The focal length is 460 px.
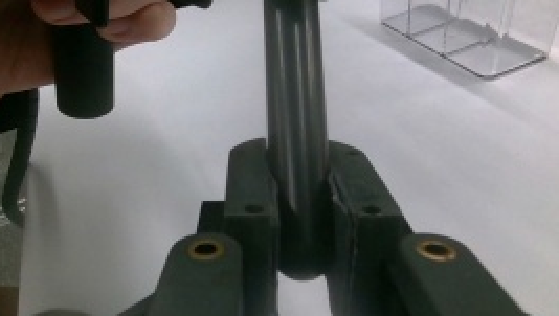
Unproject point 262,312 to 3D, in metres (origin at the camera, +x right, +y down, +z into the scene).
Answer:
(-0.003, 0.026, 0.076)

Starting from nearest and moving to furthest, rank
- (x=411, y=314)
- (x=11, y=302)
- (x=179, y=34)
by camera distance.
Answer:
(x=411, y=314) < (x=11, y=302) < (x=179, y=34)

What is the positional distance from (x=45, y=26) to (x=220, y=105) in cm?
15.6

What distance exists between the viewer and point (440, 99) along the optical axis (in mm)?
304

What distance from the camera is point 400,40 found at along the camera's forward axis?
375mm

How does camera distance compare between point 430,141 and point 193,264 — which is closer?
point 193,264

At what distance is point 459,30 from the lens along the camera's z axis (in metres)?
0.317

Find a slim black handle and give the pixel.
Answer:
[292,109]

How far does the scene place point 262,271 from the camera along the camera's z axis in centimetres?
7.5

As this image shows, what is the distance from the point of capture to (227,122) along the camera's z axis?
31.6cm

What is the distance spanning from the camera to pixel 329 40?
0.392 metres

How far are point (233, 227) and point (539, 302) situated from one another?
0.543 ft

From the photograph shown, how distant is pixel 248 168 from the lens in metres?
0.092

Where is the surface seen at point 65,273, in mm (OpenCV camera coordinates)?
(-110, 59, 228)

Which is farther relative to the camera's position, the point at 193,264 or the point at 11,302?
the point at 11,302

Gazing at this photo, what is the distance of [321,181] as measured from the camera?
8.9 centimetres
